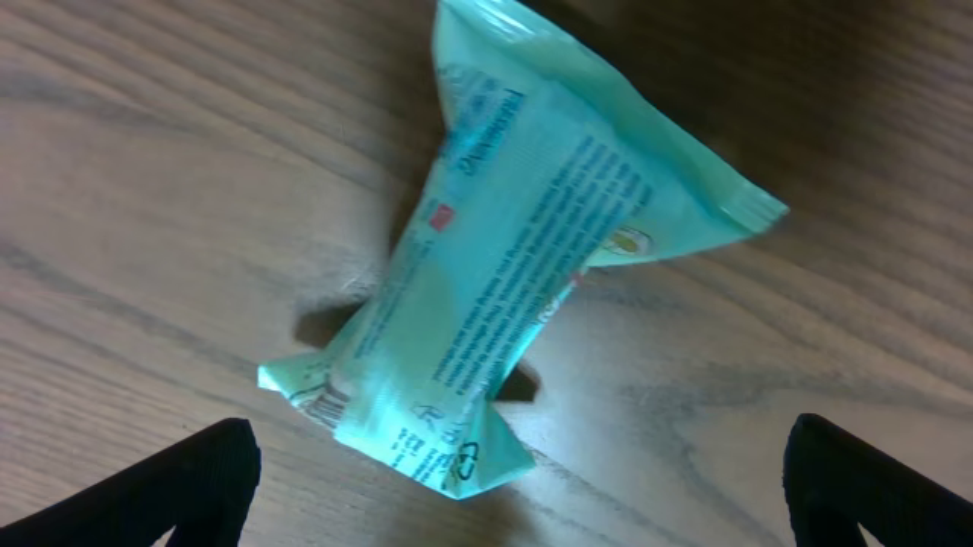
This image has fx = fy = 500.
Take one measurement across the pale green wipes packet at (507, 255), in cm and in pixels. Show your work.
Real size ≈ 10.2 cm
Opposite edges: (367, 453), (629, 83)
Apparent size = √((629 - 367)² + (453 - 83)²) = 453 px
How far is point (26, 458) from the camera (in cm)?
18.2
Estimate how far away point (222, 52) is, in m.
0.131
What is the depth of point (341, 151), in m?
0.137
